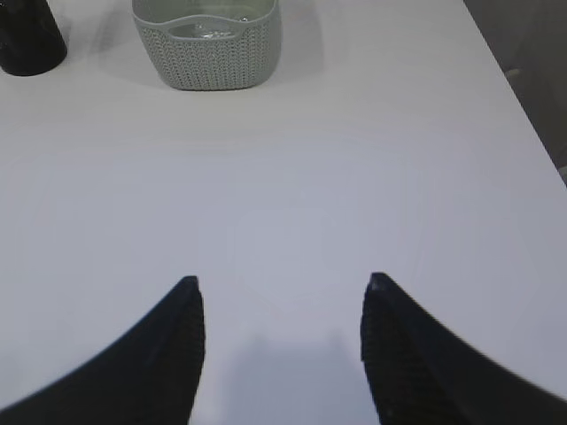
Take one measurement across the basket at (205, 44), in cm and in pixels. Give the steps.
True size: about 14.7 cm
Edge pixels: (144, 45), (280, 45)
Size in the image = 280 - 144 = 136 px
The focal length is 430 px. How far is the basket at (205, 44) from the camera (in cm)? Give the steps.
Distance from the camera = focal length * true size / size in the image = 430 * 14.7 / 136 = 46.5 cm
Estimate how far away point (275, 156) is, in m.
0.45
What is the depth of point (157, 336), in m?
0.09
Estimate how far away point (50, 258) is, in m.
0.37
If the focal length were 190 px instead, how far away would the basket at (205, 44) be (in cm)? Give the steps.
Distance from the camera = focal length * true size / size in the image = 190 * 14.7 / 136 = 20.5 cm
